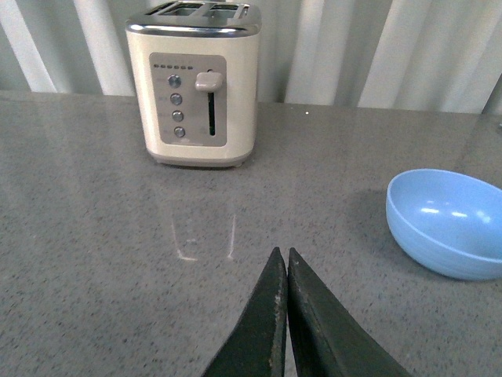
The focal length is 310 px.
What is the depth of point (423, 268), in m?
0.300
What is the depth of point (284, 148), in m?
0.499
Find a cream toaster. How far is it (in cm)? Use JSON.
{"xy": [197, 87], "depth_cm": 32.5}
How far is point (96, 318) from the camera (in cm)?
24.7
